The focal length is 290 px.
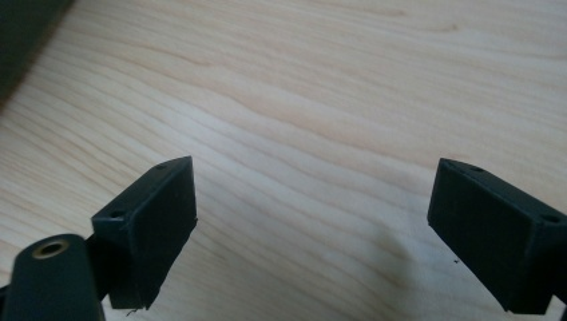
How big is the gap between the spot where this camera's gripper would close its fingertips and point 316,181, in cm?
1.3

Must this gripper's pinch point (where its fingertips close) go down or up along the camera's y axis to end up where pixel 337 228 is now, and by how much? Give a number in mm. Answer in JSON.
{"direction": "down", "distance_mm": 20}

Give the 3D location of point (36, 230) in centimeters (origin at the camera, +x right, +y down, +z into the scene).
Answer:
(-9.6, 2.8, 11.2)

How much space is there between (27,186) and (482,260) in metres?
0.166

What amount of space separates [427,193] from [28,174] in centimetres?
17.1

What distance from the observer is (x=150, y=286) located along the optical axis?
67 millimetres

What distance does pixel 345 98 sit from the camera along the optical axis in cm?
14.8

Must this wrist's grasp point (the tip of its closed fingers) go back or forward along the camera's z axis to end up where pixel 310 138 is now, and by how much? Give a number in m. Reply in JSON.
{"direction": "forward", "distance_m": 0.023}

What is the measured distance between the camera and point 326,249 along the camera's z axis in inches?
4.29

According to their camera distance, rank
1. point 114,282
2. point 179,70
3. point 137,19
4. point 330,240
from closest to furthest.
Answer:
point 114,282, point 330,240, point 179,70, point 137,19

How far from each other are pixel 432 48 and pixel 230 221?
0.489 feet

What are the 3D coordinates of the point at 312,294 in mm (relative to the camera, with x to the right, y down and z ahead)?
(10, 47, 101)

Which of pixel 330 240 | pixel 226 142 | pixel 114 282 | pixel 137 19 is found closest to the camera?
pixel 114 282

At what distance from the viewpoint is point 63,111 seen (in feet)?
0.470

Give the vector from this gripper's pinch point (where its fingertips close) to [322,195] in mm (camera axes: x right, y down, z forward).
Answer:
(8, 8, 8)

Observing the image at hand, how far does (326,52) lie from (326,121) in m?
0.049

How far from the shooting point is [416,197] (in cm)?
12.0

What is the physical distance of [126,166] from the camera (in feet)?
0.417

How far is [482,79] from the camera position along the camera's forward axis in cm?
15.5

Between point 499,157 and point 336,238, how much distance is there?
85 millimetres

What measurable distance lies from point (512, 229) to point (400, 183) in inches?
2.34

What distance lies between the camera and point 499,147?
132 mm

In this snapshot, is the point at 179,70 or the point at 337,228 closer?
the point at 337,228

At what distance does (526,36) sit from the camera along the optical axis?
0.569 feet

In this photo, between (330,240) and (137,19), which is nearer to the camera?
(330,240)

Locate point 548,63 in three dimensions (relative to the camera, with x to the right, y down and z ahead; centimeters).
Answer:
(14.8, -5.4, 16.1)

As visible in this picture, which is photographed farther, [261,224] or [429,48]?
[429,48]
